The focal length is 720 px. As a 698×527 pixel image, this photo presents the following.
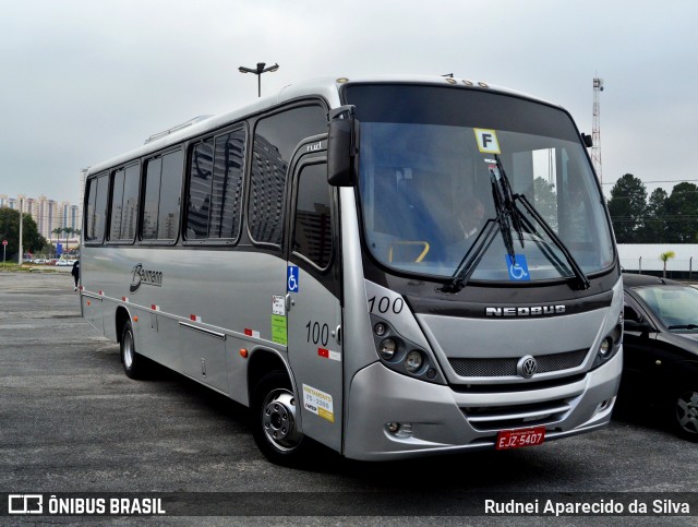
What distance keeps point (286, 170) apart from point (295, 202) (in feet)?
1.18

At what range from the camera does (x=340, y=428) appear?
477cm

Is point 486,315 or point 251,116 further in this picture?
point 251,116

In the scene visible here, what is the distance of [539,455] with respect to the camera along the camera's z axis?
639 cm

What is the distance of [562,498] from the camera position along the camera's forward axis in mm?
5277

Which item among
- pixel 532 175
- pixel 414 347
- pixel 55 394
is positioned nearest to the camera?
pixel 414 347

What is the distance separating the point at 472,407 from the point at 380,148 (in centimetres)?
184

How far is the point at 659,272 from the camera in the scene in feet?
207

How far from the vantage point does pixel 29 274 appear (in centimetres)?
5509

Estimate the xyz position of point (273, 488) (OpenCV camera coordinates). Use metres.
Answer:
(-0.57, 1.68, 5.36)

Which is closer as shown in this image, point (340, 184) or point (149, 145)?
point (340, 184)

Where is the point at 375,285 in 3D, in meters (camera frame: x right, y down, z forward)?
(0.17, 0.14, 4.61)

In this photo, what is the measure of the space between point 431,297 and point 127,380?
6.71 meters

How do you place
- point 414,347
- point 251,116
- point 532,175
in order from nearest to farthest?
point 414,347, point 532,175, point 251,116

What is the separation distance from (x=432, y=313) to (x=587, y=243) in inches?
63.2

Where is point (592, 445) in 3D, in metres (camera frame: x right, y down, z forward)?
(2.30, 1.72, 6.74)

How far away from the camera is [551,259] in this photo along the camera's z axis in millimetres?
5121

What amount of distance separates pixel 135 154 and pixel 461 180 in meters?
6.26

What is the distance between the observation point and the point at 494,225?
16.2 ft

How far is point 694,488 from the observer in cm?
552

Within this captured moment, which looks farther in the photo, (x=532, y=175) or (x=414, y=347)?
(x=532, y=175)

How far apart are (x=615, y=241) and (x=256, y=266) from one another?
116 inches

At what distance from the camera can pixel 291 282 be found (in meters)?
5.46
